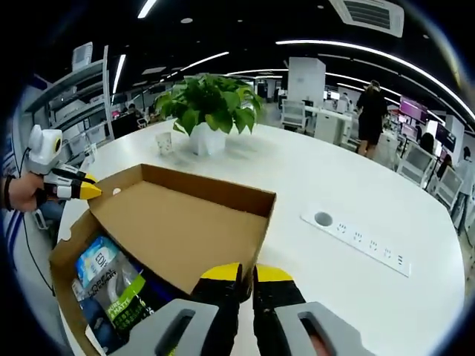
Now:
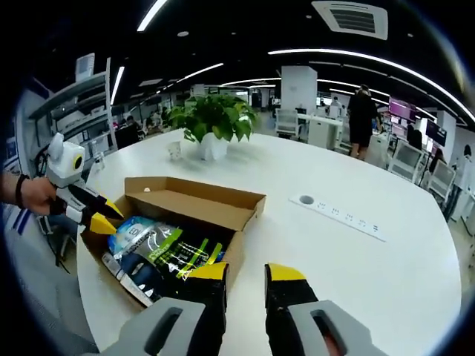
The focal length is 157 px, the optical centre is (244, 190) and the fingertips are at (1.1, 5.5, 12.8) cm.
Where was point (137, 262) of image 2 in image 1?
[97, 315]
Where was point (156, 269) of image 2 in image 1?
[116, 332]
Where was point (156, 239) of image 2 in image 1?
[116, 285]
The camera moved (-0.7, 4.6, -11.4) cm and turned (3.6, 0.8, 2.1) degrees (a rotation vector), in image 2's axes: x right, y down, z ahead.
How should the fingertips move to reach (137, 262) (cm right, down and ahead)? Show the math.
Match in image 1: (97, 315)
Lens distortion: too large to triangulate
Estimated depth ≈ 17.2 cm
Right of the camera ≈ -15.6 cm
Down from the camera ≈ 10.5 cm
Offset = (right, down, depth) − fingertips = (-15.6, 10.5, 17.2) − (1.1, 5.5, 12.8) = (-16.7, 5.0, 4.4) cm
Between the fingers? no
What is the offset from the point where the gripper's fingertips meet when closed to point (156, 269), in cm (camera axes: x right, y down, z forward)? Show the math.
Match in image 1: (116, 332)
Lens distortion: too large to triangulate
Estimated depth ≈ 16.6 cm
Right of the camera ≈ -11.8 cm
Down from the camera ≈ 10.5 cm
Offset = (right, down, depth) − fingertips = (-11.8, 10.5, 16.6) − (1.1, 5.5, 12.8) = (-12.9, 5.0, 3.8) cm
Between the fingers? no
